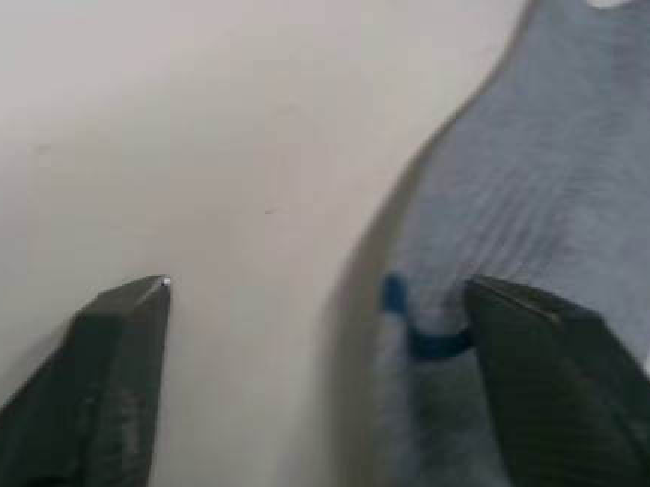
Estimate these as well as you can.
Prompt: Along the viewing direction, how far away is pixel (507,125)?
Response: 141 millimetres

Prompt: Which is the more faraway one, pixel (310,210) or pixel (537,82)?
Response: Pixel (537,82)

Prompt: Give me the direct distance from pixel (562,231) to pixel (382,218).
Response: 37 millimetres

Prompt: Say the depth of pixel (503,179).
Response: 122 millimetres

Prompt: Which sits in front relative to the camera, pixel (562,231) or pixel (410,157)?
Response: Pixel (562,231)

Prompt: How much distance separates the camera from pixel (382,218)?
Response: 135 millimetres

Prompt: Estimate how far pixel (507,125) lies from pixel (503,179) in the physical scene.
Response: 25 millimetres

